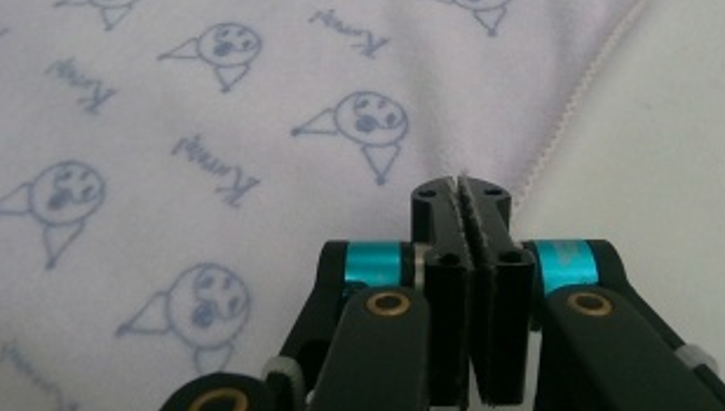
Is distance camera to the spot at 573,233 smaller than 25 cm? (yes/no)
Yes.
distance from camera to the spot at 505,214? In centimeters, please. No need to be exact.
Roughly 9 cm.
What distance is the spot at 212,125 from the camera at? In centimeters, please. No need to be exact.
Its depth is about 15 cm.
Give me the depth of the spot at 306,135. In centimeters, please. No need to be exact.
It's 14 cm away.
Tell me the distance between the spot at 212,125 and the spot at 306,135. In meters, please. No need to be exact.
Just about 0.03 m.
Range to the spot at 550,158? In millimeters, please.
Approximately 123 mm.
